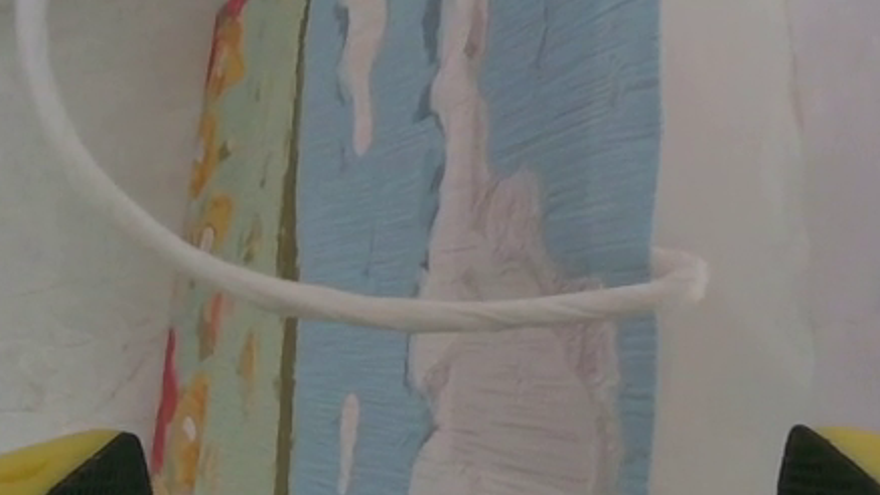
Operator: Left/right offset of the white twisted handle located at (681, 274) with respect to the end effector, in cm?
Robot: Right 2.7 centimeters
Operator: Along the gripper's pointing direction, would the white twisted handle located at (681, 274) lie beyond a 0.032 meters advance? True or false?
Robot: False
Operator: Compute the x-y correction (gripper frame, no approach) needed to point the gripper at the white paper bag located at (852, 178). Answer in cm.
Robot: Right 10.4 centimeters, down 2.1 centimeters
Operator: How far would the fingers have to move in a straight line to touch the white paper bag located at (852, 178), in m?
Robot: Approx. 0.159 meters
